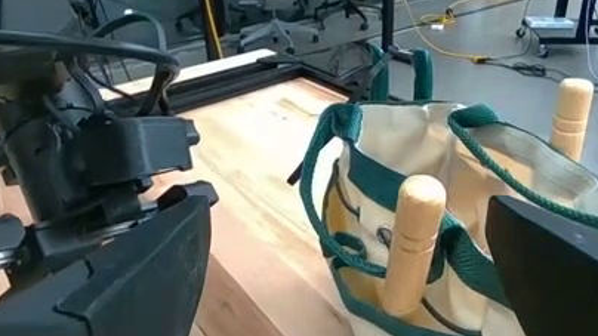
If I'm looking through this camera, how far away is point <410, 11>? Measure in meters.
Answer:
The depth is 4.119 metres.
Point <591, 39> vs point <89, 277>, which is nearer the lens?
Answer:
Point <89, 277>, I think.
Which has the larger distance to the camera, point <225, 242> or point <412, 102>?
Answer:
Point <225, 242>, by depth.
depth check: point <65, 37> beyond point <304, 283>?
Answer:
no
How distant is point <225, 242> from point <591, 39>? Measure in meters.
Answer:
Roughly 3.434 metres in a straight line.
